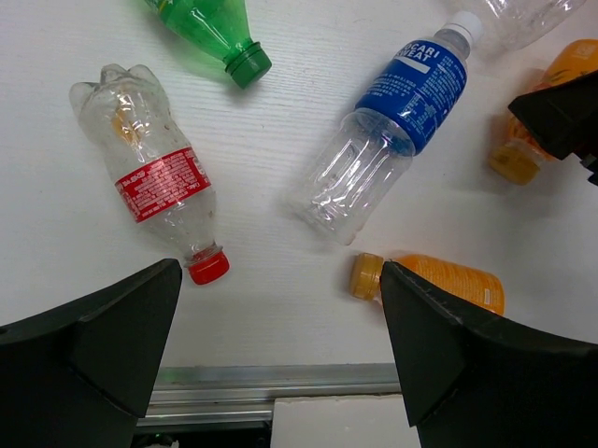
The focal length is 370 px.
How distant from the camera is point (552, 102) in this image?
0.887ft

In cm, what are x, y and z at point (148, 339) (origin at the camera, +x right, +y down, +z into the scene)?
(-4.7, 3.7, 11.9)

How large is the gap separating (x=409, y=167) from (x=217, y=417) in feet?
0.94

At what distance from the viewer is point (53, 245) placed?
28.3 cm

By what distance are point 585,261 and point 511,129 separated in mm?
175

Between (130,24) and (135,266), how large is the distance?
187 millimetres

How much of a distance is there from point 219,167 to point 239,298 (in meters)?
0.11

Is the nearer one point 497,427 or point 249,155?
point 497,427

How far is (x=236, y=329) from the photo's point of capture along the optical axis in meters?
0.32

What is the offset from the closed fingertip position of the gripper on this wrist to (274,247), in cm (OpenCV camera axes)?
(-1.0, 0.1, 16.8)

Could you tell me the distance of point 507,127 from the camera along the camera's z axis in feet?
1.13

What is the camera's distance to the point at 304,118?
1.014 feet

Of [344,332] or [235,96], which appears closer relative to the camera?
[235,96]

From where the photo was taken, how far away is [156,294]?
0.412 ft

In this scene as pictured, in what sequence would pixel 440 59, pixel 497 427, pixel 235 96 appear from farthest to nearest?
pixel 235 96
pixel 440 59
pixel 497 427

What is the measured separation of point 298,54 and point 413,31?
0.11 metres

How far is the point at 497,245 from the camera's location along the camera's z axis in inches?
14.20

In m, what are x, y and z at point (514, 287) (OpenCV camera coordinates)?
(0.227, 0.062, 0.371)

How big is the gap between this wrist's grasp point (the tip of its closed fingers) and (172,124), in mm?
153

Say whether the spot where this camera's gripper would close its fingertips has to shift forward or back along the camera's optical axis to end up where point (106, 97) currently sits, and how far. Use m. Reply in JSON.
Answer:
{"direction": "forward", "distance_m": 0.081}

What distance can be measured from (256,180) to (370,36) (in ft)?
0.52

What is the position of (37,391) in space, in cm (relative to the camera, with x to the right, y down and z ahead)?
(-4.8, 3.1, 6.8)

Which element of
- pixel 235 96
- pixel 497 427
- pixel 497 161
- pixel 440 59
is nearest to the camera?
pixel 497 427

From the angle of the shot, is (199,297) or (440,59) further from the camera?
(199,297)

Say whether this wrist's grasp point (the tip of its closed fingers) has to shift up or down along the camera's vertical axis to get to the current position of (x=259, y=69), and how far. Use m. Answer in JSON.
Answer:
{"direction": "up", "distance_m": 0.129}

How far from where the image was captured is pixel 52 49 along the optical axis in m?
0.27

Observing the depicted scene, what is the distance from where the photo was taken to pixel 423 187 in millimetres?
338
